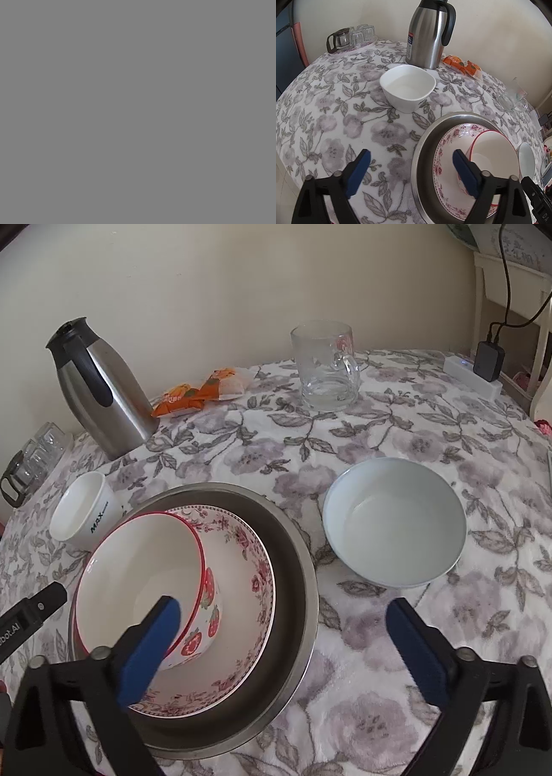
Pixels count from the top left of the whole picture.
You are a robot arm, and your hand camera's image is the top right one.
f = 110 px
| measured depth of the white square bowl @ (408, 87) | 11.8 in |
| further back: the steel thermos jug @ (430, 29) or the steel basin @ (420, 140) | The steel thermos jug |
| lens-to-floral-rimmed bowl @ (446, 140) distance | 7.1 in |
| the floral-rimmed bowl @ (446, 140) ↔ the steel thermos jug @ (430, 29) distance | 11.7 in |
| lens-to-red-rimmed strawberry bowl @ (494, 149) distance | 6.4 in |
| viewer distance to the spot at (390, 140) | 8.4 in |
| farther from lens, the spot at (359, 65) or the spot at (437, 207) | The spot at (359, 65) |
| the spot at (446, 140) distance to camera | 7.0 in |
